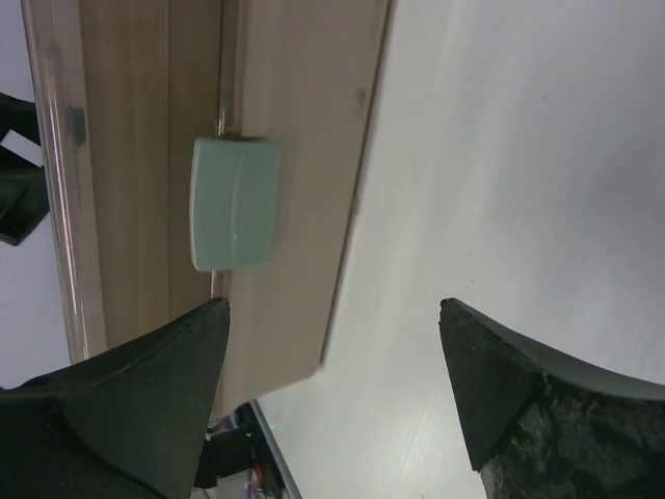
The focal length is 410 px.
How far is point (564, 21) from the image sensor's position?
18.3 centimetres

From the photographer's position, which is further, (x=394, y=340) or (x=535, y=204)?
(x=394, y=340)

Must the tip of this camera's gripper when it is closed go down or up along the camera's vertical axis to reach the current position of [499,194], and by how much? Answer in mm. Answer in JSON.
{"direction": "up", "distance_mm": 51}

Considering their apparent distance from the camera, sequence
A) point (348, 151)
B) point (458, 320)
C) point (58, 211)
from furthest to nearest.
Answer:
point (348, 151) → point (58, 211) → point (458, 320)

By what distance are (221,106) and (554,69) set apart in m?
0.178

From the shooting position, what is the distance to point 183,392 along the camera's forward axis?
0.104 meters

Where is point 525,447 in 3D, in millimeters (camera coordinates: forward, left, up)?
(81, -38, -39)

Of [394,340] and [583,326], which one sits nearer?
[583,326]

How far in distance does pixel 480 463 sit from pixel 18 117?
48.7cm

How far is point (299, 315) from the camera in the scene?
35.3 cm

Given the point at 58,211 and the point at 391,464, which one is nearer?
the point at 58,211

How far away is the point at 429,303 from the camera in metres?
0.273

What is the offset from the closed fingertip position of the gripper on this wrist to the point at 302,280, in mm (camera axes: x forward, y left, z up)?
(184, 27, -3)

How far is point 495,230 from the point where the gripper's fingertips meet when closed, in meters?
0.120

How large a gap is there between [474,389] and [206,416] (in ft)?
0.259

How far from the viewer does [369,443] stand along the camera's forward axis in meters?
0.346

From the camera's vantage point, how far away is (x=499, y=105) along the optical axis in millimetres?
216

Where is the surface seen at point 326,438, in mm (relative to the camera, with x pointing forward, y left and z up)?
(416, 10, -189)

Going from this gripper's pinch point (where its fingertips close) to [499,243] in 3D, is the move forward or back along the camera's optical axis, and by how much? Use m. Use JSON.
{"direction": "forward", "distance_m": 0.073}

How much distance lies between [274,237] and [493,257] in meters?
0.149

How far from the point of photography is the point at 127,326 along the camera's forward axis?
10.98 inches

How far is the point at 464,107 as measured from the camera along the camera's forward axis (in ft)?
0.774

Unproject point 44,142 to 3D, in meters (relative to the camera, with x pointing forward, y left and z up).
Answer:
(0.214, 0.155, 0.059)

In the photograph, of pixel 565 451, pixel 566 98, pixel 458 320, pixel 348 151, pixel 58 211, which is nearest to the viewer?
pixel 565 451

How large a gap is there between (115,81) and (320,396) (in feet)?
1.094

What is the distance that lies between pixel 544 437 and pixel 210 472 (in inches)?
23.86

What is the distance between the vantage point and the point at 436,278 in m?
0.266
